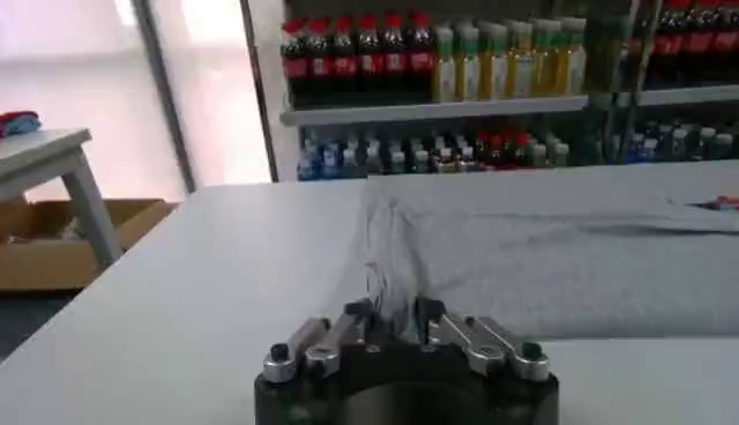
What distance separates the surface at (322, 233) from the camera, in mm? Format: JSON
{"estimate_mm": 322}
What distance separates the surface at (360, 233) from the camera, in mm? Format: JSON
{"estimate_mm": 317}
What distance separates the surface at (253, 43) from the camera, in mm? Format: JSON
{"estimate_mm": 959}
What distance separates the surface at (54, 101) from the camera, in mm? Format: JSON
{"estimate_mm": 1749}
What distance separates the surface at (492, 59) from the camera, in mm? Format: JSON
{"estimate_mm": 1065}
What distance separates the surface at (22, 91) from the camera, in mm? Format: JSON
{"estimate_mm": 1735}
